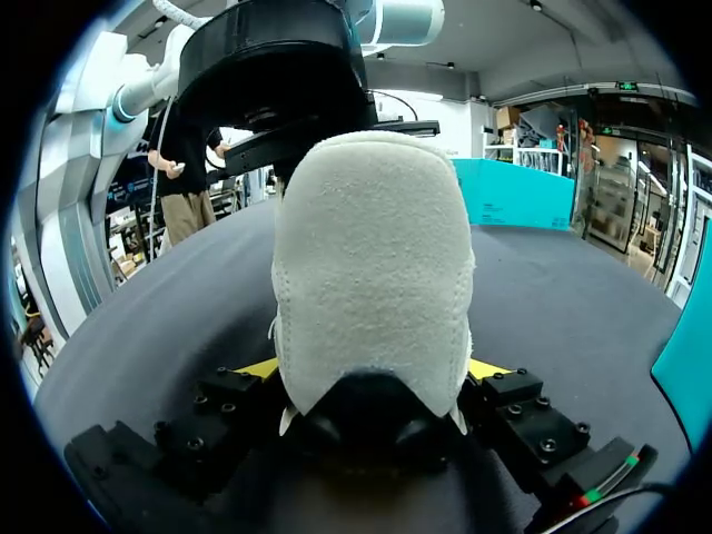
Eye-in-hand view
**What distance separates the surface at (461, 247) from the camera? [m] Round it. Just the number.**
0.07

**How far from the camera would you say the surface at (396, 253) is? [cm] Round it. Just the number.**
6

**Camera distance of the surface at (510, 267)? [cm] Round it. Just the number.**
26

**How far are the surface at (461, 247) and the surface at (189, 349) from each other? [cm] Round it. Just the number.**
20

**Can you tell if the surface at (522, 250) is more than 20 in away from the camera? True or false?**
False.

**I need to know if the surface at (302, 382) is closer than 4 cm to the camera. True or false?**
False.

